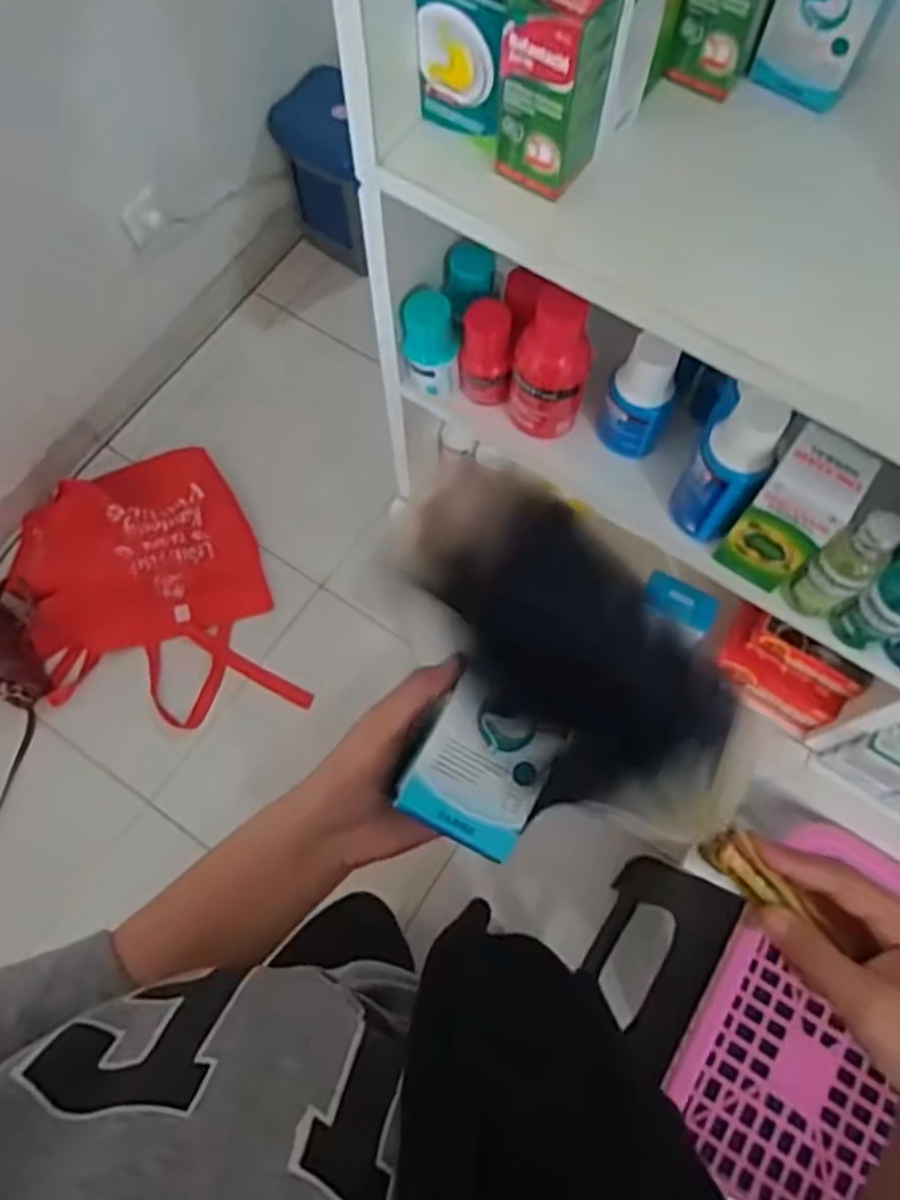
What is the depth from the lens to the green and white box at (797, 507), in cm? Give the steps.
Edges: (848, 440), (749, 582)
Actual size parallel to the image plane: about 11.9 cm
Size in the image = sqrt((848 - 749)^2 + (582 - 440)^2) = 173 px
Focal length: about 790 px
Distance from the camera = focal length * actual size / size in the image = 790 * 11.9 / 173 = 54.3 cm
